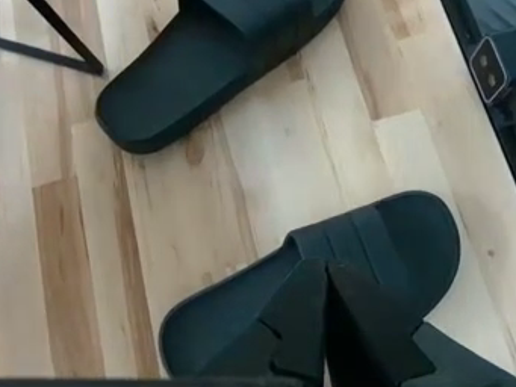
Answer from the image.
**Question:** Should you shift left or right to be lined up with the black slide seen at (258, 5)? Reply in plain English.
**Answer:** The lateral correction needed for the black slide seen at (258, 5) is to the left.

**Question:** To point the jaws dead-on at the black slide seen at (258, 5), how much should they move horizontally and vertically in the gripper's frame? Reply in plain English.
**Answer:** The alignment correction needed for the black slide seen at (258, 5) in the gripper frame is 3.5 centimetres left and 6.7 centimetres up.

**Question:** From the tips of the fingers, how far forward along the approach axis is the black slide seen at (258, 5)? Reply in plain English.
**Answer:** To be level with the black slide seen at (258, 5), the gripper must still advance 33.3 centimetres.

